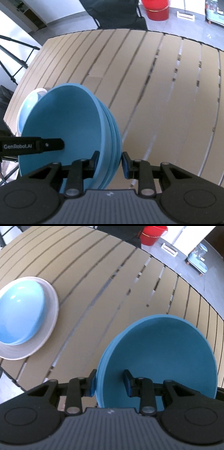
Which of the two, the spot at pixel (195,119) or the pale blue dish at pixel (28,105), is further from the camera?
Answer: the pale blue dish at pixel (28,105)
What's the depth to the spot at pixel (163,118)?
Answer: 23.7 centimeters
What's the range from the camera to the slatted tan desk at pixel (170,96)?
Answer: 24.6 centimeters
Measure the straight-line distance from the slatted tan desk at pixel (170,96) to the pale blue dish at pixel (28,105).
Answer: 43.6 centimeters
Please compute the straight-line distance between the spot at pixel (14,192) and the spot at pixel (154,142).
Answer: 23.1 centimeters
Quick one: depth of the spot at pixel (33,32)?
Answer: 235.1 centimeters
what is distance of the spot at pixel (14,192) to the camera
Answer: 4.0 centimeters
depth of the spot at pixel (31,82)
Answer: 47.0 centimeters
